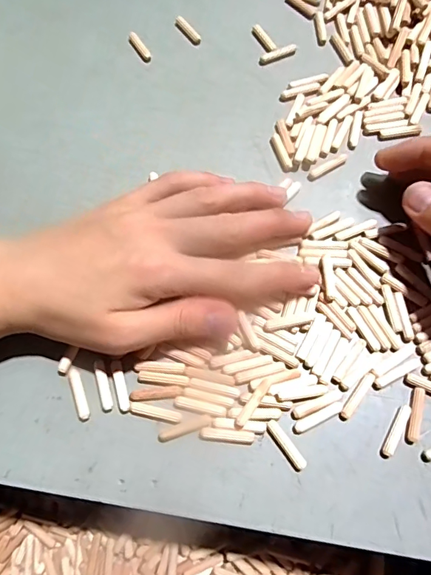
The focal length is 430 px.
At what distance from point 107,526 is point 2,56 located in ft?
1.18

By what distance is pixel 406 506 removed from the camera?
23.1cm

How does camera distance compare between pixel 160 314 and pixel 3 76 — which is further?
pixel 3 76

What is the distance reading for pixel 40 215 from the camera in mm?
283

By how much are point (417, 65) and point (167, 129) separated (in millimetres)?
187

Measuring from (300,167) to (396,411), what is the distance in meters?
0.17

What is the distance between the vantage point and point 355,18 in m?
0.33

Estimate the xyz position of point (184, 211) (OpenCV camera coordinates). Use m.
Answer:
(-0.018, -0.044, 0.249)

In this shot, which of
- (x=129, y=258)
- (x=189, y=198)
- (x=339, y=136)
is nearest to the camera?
(x=129, y=258)

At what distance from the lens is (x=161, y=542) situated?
0.30 metres

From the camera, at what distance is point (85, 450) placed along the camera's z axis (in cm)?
24.2

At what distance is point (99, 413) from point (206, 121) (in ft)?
0.69

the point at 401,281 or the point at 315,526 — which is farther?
the point at 401,281

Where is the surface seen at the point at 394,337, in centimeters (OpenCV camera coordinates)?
(10.6, 3.0, 25.6)

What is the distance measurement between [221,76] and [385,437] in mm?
272

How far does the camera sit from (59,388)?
0.25m

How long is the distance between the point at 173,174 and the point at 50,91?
135 millimetres

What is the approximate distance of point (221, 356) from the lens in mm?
253

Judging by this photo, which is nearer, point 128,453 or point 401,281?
point 128,453

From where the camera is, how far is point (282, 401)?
9.54 inches

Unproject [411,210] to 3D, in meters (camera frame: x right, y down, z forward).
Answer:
(0.112, -0.044, 0.248)

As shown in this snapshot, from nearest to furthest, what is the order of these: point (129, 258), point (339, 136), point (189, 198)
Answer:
point (129, 258), point (189, 198), point (339, 136)

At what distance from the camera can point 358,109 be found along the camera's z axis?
1.013ft
